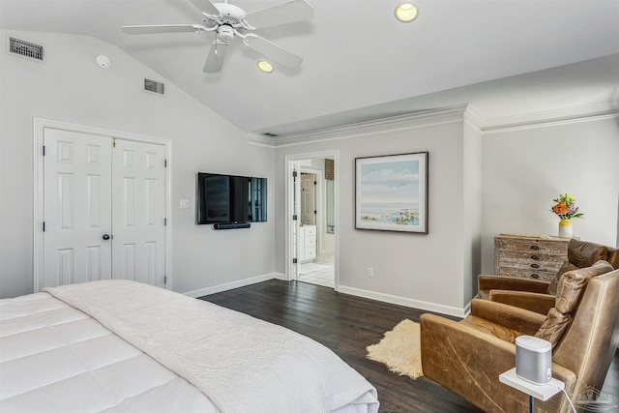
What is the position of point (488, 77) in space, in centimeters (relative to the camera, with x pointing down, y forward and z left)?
(-117, 291, -163)

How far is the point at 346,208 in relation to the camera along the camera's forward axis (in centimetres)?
478

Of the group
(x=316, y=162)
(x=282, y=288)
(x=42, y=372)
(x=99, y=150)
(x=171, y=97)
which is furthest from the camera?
(x=316, y=162)

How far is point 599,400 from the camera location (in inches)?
75.4

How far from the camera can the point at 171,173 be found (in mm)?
4180

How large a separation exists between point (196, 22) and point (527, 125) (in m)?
4.09

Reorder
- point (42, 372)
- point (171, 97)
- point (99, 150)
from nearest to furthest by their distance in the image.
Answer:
point (42, 372)
point (99, 150)
point (171, 97)

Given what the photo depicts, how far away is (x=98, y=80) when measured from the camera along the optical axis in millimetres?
3535

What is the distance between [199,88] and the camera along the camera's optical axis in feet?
13.7

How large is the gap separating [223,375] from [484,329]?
6.14ft

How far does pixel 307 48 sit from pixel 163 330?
8.81ft

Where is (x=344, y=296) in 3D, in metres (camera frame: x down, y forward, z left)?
(1.30, 4.62, -0.51)

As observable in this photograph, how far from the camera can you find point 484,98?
3.49 meters

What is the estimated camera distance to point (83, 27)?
3.22m

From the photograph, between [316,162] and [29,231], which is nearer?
[29,231]

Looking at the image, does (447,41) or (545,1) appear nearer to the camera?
(545,1)

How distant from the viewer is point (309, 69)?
336cm

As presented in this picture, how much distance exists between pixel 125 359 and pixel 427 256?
351 centimetres

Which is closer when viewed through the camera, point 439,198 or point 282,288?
point 439,198

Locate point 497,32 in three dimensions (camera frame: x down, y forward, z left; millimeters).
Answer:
(-1342, 2467, -1450)

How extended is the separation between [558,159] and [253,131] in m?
4.16

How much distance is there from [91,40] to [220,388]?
3.99 m

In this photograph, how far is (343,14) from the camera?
2598 millimetres
